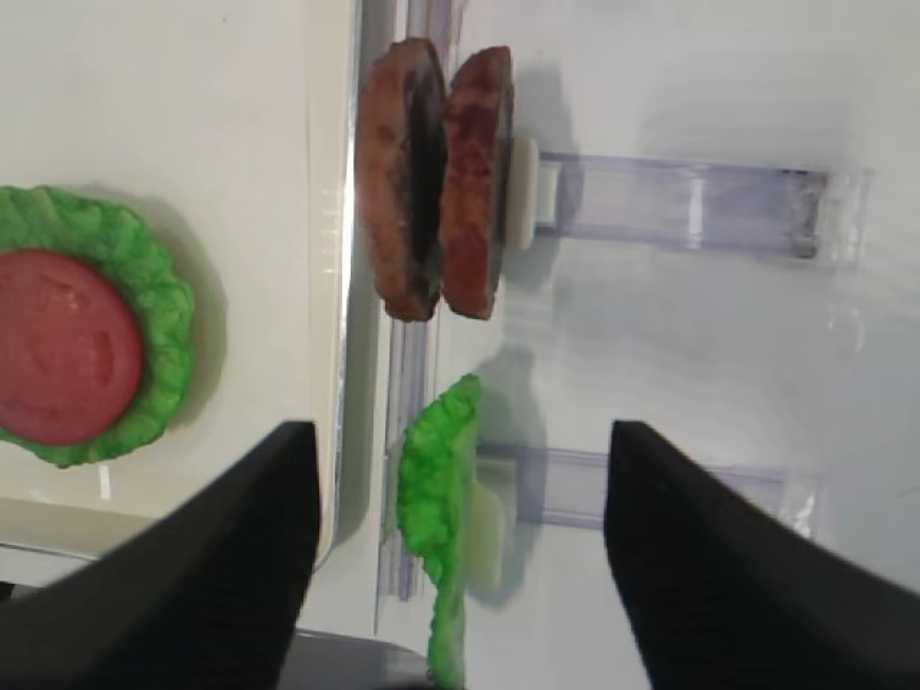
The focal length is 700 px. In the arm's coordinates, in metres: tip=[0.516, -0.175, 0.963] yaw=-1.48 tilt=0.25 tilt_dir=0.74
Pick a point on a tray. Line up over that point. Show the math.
Tray: pixel (170, 108)
Where the gripper would land: (524, 307)
Offset right in the image ≈ -0.151 m
Offset up in the image ≈ 0.081 m
Image right, in the arm's axes = (cos(yaw), sin(yaw)) = (cos(-1.48), sin(-1.48)) = (0.091, -0.996)
Image up, in the arm's axes = (-sin(yaw), cos(yaw)) = (0.996, 0.091)
Move = offset right × image right + offset up × image up = -0.151 × (0.091, -0.996) + 0.081 × (0.996, 0.091) = (0.067, 0.158) m
New position = tip + move = (0.516, -0.175) + (0.067, 0.158) = (0.583, -0.017) m
Distance to move = √(0.067² + 0.158²) = 0.172 m
Lined up to begin with (within 0.02 m)? 0.172 ≥ 0.02, so no
